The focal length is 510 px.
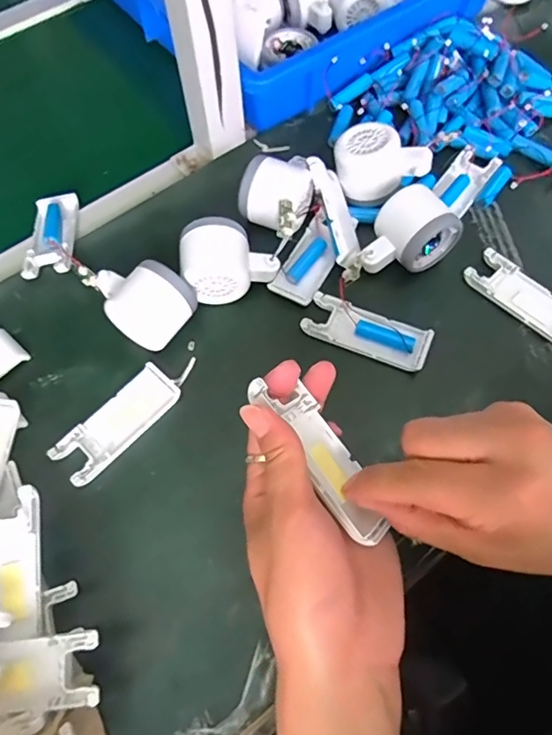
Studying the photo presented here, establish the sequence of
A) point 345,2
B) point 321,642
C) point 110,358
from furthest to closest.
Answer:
point 345,2 > point 110,358 > point 321,642

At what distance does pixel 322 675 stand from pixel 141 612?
176 mm

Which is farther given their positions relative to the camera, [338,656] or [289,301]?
[289,301]

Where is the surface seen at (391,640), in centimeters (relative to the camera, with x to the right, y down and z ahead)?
(5.3, 12.7, 23.6)

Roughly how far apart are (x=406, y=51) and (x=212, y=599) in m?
0.56

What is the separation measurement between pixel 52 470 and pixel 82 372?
0.09 metres

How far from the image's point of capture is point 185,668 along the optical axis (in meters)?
0.34

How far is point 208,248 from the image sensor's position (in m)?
0.42

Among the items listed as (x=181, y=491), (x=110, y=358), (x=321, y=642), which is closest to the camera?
(x=321, y=642)

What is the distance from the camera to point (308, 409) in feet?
0.96

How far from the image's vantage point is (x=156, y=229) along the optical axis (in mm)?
485

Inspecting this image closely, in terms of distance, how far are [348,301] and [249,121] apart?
23.6 cm

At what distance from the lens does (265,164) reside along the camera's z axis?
448 millimetres

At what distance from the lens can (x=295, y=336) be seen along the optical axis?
0.43m

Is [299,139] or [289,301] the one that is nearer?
[289,301]

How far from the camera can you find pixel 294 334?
43.3 centimetres

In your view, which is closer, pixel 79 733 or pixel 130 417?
pixel 79 733

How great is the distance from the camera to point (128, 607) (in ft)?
1.14

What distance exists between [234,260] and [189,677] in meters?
0.31

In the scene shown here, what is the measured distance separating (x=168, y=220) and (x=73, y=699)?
38.7cm

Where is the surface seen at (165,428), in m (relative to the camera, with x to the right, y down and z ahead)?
(-0.087, 0.048, 0.401)

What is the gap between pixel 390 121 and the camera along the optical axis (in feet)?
1.68

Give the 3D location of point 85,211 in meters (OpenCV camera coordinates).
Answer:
(-0.188, -0.155, 0.503)
